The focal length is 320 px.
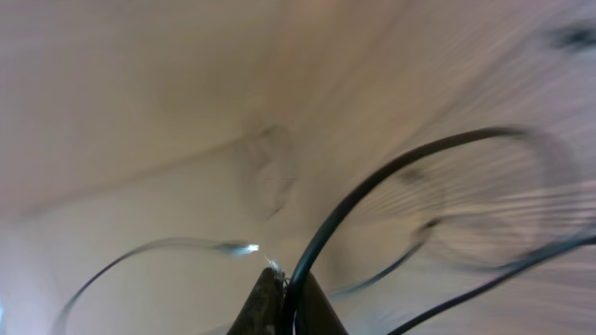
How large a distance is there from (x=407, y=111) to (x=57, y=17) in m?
0.405

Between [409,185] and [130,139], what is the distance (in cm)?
55.7

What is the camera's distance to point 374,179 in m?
0.448

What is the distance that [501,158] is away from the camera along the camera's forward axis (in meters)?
0.282

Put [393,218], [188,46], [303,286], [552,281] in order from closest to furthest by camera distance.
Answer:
[303,286] < [552,281] < [393,218] < [188,46]

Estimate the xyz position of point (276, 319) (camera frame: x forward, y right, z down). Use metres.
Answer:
(0.065, -0.004, 0.031)

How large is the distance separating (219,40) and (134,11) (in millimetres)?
149

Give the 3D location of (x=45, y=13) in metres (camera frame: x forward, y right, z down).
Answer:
(0.344, -0.275, -0.169)

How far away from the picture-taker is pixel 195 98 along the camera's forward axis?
644mm

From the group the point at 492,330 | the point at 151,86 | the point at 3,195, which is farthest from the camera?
the point at 3,195

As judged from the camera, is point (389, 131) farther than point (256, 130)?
No

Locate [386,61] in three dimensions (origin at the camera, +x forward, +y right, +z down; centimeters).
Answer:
(35.2, 9.7, -11.6)

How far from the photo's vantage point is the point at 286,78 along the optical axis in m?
0.555

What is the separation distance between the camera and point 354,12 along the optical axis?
36.5cm

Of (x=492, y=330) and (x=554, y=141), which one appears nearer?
(x=554, y=141)

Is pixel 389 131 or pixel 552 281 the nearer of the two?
pixel 552 281

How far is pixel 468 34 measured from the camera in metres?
0.267

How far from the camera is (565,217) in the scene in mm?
255

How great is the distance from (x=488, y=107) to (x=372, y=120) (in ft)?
0.494

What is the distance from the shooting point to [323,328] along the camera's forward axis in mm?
61

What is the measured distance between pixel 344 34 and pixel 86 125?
47.4 centimetres

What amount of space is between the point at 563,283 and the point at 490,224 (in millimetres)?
71

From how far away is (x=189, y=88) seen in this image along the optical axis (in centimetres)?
60.4
